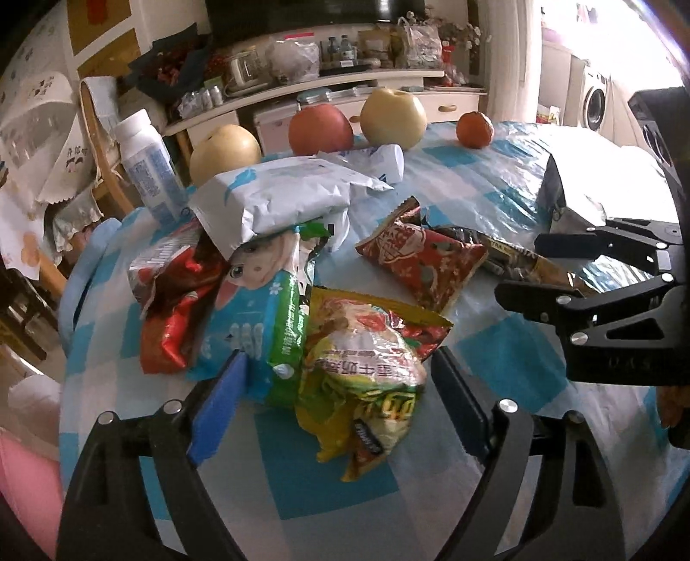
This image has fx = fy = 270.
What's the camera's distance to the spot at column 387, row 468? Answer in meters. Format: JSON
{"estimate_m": 0.094}
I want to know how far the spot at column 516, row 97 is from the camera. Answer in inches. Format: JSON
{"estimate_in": 41.9}
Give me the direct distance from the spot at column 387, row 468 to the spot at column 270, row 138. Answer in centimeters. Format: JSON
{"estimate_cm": 124.6}
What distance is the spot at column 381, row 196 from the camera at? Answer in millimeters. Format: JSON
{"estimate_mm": 222}
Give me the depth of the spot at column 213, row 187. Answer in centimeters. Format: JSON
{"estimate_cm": 15.2}
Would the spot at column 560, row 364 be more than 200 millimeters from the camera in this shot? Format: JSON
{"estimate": false}
